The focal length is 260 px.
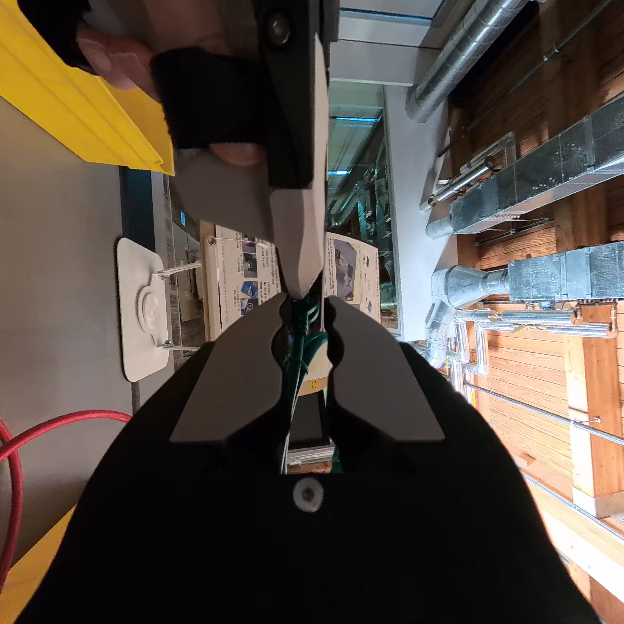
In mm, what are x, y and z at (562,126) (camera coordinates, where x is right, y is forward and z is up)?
(1807, 1891, 1337)

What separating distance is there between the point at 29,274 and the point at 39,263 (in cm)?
1.7

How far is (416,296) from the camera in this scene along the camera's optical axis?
301.5 cm

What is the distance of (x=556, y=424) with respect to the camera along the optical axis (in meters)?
2.402

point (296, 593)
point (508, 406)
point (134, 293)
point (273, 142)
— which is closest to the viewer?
point (296, 593)

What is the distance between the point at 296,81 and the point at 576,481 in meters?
3.114

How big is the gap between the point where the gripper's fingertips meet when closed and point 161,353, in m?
0.481

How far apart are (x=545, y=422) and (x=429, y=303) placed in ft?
5.057

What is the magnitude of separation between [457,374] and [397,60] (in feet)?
11.330

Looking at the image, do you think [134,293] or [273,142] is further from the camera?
[134,293]

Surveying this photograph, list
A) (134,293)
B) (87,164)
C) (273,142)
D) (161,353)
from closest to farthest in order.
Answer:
(273,142), (87,164), (134,293), (161,353)

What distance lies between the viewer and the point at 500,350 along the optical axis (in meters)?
2.955

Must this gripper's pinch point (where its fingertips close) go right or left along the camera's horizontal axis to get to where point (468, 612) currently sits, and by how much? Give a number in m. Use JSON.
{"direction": "right", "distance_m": 0.024}

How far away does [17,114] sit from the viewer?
24.4 centimetres

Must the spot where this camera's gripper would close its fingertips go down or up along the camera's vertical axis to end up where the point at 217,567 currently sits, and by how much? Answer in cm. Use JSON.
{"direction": "down", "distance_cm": 4.7}

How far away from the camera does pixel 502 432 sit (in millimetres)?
3012

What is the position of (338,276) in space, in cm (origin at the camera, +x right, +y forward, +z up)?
(5.4, 53.6, 7.4)

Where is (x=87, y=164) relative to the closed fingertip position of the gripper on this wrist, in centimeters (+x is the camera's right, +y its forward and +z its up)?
(-28.7, 19.2, 18.3)

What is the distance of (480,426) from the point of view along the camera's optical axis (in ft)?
0.219

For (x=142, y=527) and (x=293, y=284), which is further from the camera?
(x=293, y=284)

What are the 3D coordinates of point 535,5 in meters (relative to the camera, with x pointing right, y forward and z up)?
(1.901, 2.227, 2.608)

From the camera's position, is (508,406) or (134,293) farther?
(508,406)

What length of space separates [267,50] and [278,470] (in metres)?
0.124

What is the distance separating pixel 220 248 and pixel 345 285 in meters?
0.259

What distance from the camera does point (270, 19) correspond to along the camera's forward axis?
6.4cm

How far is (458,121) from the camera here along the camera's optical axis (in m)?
3.103

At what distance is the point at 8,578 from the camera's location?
19.9cm
